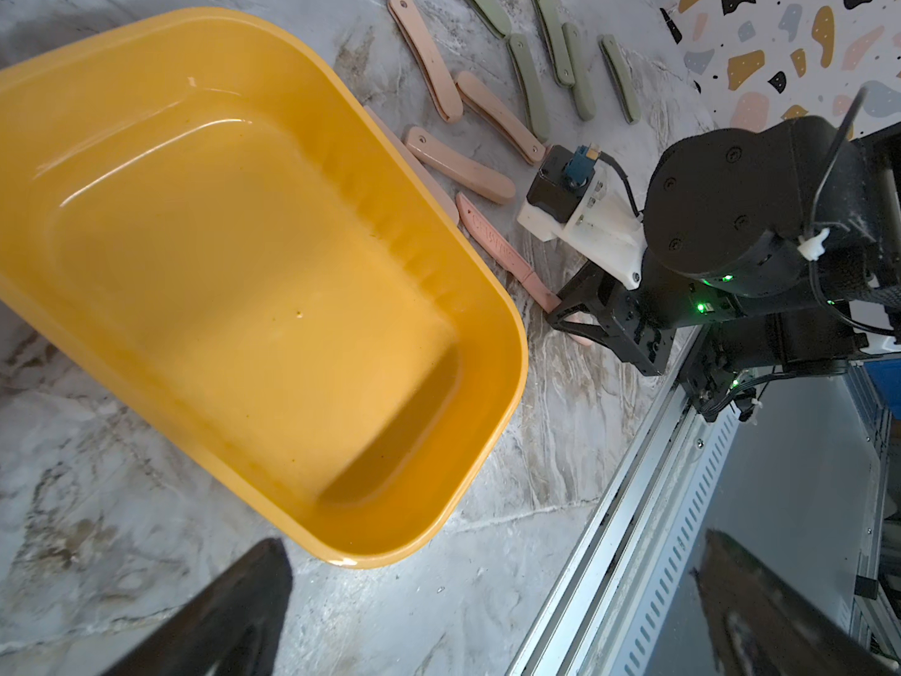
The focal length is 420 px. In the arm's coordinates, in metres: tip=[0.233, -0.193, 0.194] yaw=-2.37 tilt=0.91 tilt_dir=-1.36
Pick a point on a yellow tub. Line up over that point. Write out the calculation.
Yellow tub: at (165, 183)
Where the gripper would land: (319, 486)
Gap right in the picture ≈ -0.092 m
Gap up in the picture ≈ 0.147 m
Picture right, in the arm's axes = (cos(yaw), sin(yaw)) = (cos(-2.37), sin(-2.37)) = (-0.717, -0.697)
Picture up, in the arm's axes = (-sin(yaw), cos(yaw)) = (0.697, -0.717)
Move = gap right × picture right + gap up × picture up = -0.092 × (-0.717, -0.697) + 0.147 × (0.697, -0.717) = (0.168, -0.041) m
New position = tip + move = (0.233, -0.193) + (0.168, -0.041) = (0.401, -0.234) m
Length of the move = √(0.168² + (-0.041)²) = 0.173 m
Lined up already (within 0.02 m)? 0.173 ≥ 0.02, so no
